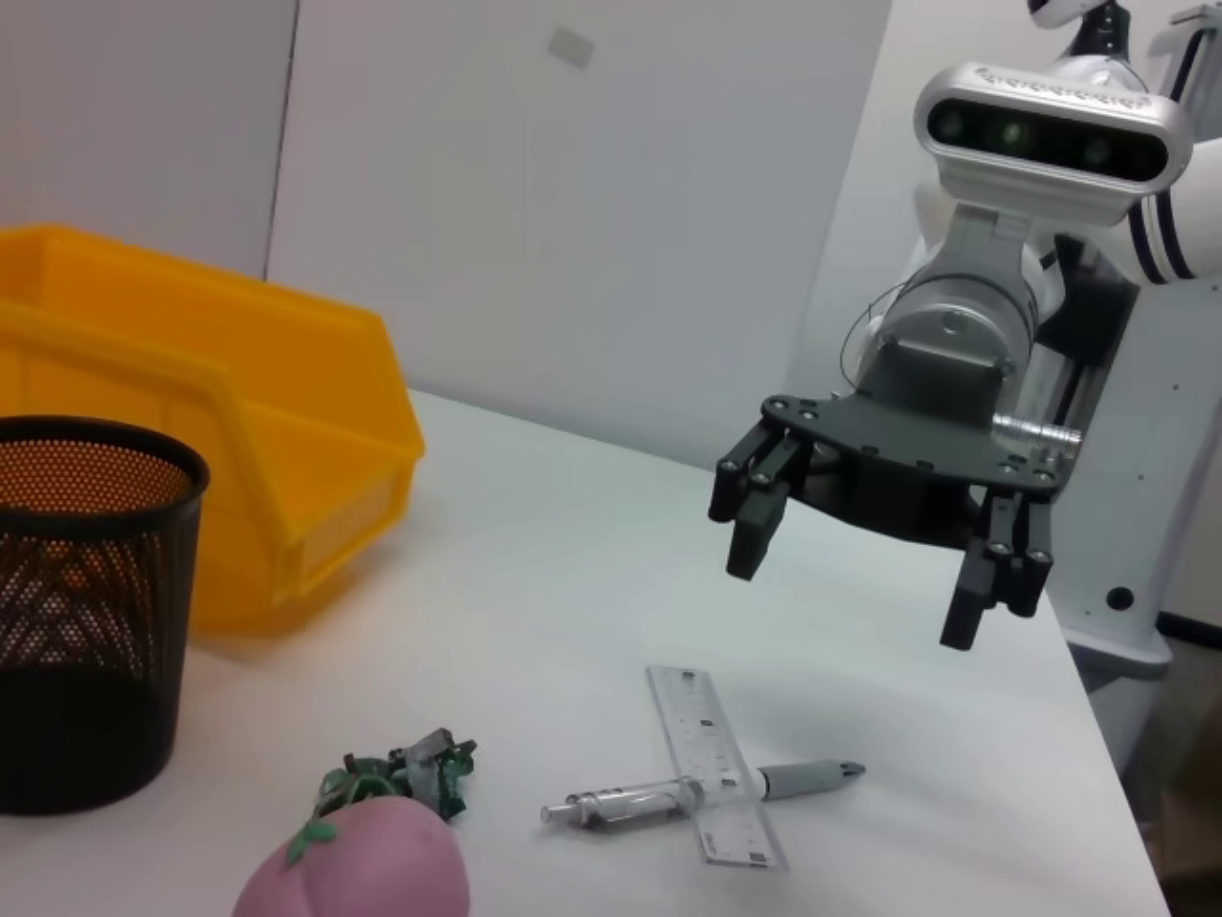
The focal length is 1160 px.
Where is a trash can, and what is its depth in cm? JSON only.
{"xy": [107, 543], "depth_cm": 34.1}
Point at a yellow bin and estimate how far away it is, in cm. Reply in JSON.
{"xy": [277, 381], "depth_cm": 57.3}
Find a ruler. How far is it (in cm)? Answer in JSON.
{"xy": [736, 835], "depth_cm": 42.7}
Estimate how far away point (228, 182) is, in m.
0.80
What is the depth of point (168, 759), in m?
0.40
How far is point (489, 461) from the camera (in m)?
0.76
